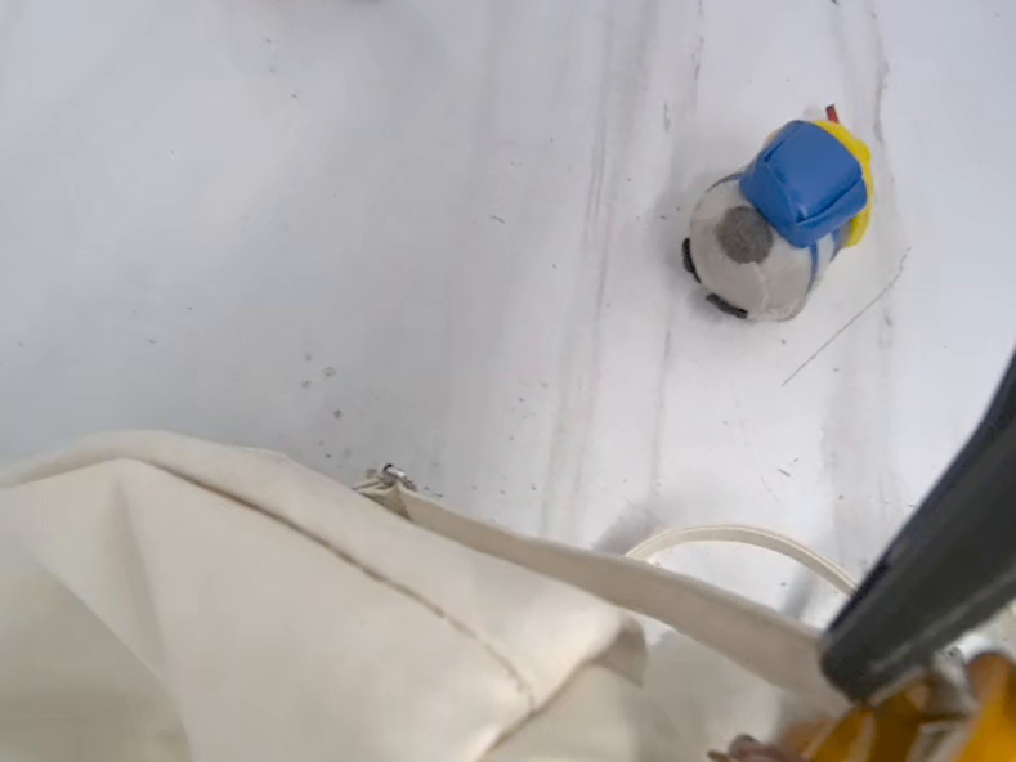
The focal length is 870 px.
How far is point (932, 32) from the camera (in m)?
0.449
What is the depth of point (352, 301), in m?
0.365
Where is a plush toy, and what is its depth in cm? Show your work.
Position in the image: (775, 222)
Edges: (742, 169), (825, 266)
Size in pixels = sqrt((825 - 742)^2 + (266 - 169)^2) = 128 px
Physical size ≈ 5.0 cm
Distance = focal length * physical size / size in pixels = 870 * 5.0 / 128 = 34.0 cm
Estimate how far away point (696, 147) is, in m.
0.410
